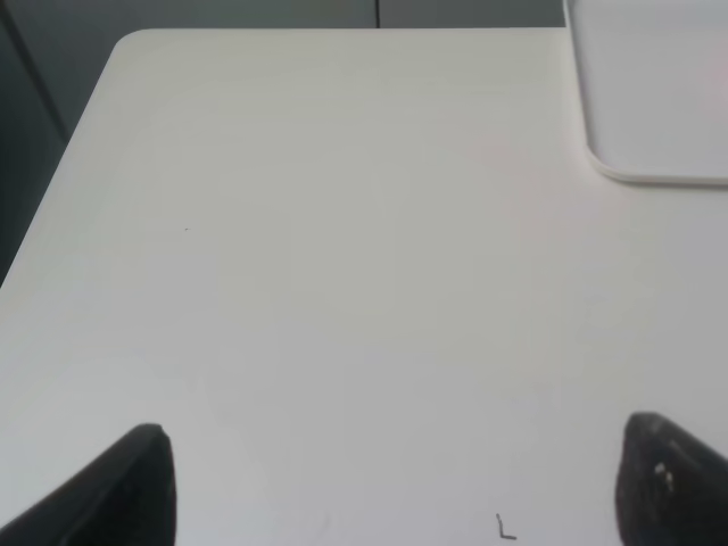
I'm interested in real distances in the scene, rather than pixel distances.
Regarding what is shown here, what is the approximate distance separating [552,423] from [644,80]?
0.346 metres

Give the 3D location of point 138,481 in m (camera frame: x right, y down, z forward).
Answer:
(-0.030, 0.028, 0.093)

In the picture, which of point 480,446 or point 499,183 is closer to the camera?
point 480,446

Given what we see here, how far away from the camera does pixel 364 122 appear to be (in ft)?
1.898

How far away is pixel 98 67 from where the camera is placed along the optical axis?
78.0 centimetres

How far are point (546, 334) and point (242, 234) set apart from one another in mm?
223

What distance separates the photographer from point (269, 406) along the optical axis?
1.355ft

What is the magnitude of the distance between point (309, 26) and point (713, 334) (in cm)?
51.2

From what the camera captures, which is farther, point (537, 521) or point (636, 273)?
point (636, 273)

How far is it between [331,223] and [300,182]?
0.166 feet

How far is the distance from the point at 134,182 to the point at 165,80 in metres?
0.132

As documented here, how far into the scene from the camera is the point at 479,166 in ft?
1.772

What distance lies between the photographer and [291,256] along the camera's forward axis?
0.487 meters

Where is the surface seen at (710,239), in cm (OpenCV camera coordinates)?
(24.1, -2.1, 48.4)

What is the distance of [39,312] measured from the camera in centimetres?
46.2

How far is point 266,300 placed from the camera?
0.463 metres

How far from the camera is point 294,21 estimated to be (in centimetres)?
73.9

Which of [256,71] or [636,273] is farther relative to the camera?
[256,71]

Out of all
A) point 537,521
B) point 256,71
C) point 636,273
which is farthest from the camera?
point 256,71

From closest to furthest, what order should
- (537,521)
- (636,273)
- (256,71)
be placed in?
(537,521), (636,273), (256,71)

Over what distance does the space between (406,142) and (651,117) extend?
199 mm

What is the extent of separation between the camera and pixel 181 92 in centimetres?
61.0

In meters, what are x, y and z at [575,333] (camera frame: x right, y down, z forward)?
(0.133, 0.040, 0.438)
